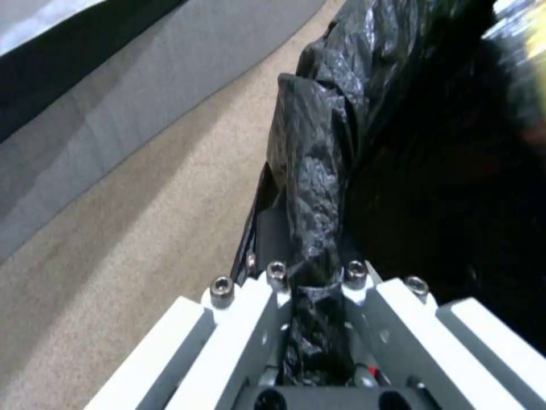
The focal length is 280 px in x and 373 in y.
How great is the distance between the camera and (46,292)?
42.2 centimetres

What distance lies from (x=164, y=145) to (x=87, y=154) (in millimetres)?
140

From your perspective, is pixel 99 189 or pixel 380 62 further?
pixel 99 189

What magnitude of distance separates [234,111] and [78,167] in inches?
12.36

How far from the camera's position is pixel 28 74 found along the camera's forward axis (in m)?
0.29

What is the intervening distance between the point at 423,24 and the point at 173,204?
45.9 cm

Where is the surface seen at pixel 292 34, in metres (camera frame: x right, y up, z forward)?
(0.053, 0.359, 0.781)

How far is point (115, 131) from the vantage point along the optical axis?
494mm

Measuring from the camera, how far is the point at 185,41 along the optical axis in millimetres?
522

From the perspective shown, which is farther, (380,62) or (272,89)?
(272,89)

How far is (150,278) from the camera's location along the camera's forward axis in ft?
1.46

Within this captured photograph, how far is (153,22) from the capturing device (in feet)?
1.45

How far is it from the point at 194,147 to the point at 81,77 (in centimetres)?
23.5

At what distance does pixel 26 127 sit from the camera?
377 mm

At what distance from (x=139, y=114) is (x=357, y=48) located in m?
0.49

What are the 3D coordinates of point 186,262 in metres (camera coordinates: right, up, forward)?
(-0.145, -0.073, 0.463)

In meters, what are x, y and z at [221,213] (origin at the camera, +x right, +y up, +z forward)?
(-0.096, -0.013, 0.510)

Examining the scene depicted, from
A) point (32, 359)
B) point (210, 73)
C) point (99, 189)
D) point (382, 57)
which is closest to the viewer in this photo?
point (382, 57)

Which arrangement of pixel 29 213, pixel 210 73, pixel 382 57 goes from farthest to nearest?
1. pixel 210 73
2. pixel 29 213
3. pixel 382 57

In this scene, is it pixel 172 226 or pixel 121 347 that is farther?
pixel 172 226

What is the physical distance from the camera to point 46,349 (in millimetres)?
388

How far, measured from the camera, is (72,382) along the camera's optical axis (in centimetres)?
37.3

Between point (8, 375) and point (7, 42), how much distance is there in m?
0.33
